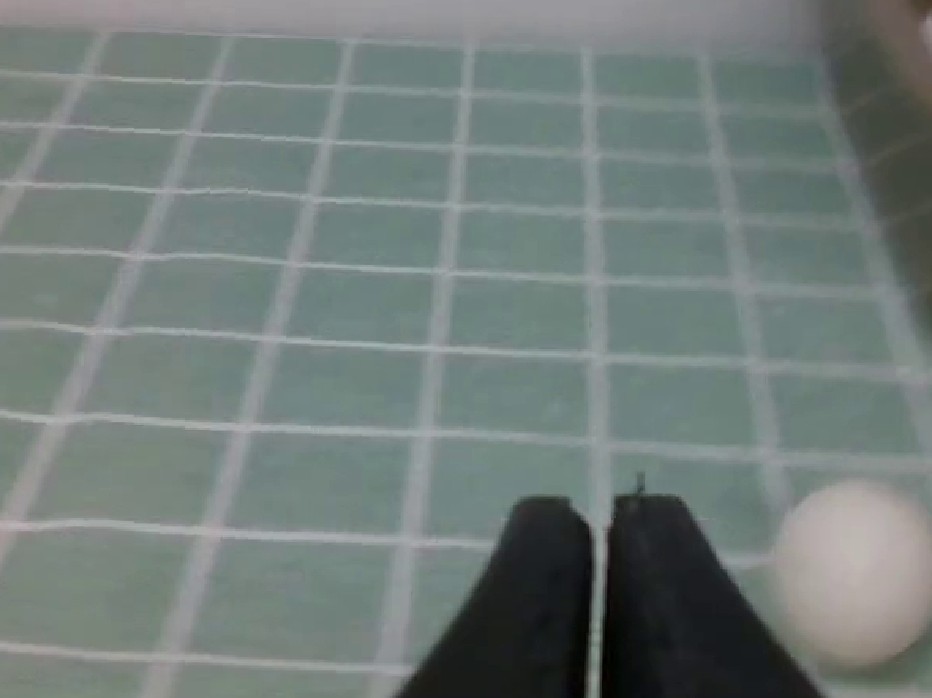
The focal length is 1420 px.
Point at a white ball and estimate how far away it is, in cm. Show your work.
Pixel: (855, 545)
Edge pixels: (832, 486), (883, 660)
Size in the image = sqrt((883 - 832)**2 + (660 - 486)**2) = 181 px
Physical size ~ 3.9 cm
Distance from the camera = focal length * physical size / size in the image = 1420 * 3.9 / 181 = 30.6 cm
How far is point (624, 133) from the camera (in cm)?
48.8
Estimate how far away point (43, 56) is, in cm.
55.4
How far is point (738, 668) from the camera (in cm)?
8.6
